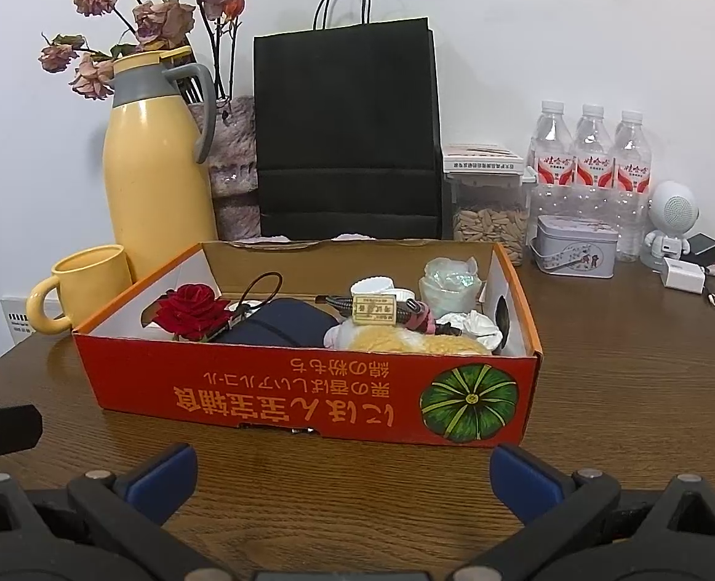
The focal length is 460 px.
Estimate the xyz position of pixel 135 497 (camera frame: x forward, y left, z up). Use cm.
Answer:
(8.4, 4.8, -4.4)

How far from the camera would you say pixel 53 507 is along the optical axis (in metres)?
0.07

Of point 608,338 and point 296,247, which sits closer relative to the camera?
point 608,338

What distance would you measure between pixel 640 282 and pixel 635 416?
1.036 feet

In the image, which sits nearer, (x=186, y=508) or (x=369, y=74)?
(x=186, y=508)

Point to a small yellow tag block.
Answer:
(374, 306)

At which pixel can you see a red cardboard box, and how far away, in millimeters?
(322, 399), 279 millimeters

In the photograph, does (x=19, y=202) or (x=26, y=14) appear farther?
(x=19, y=202)

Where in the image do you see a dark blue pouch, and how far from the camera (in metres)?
[285, 322], 0.371 metres

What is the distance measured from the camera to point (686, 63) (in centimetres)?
51.1

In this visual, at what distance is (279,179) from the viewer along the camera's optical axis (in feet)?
2.10

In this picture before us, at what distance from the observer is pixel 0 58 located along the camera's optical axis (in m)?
0.78

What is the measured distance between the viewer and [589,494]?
7.5 centimetres

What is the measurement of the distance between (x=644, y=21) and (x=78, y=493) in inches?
31.48

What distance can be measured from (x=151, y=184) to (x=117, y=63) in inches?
6.73

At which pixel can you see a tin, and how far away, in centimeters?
[574,255], 54.6 centimeters

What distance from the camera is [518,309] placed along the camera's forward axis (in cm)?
31.6

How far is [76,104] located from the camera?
783 millimetres

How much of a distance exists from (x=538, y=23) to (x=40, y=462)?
0.78 metres

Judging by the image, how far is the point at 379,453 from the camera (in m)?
0.28

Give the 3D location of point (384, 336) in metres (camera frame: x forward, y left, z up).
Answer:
(0.299, -0.018, -0.030)
